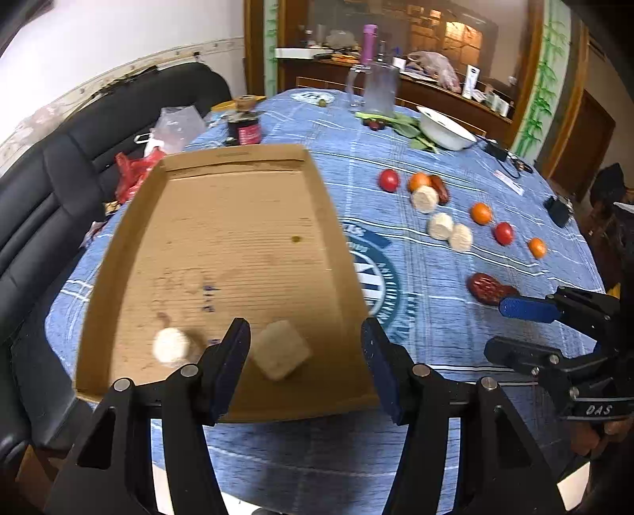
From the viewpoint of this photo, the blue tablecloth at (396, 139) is 434 mm away.
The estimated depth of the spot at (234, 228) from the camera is 240 mm.
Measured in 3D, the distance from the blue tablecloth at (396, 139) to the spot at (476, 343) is 417 mm.
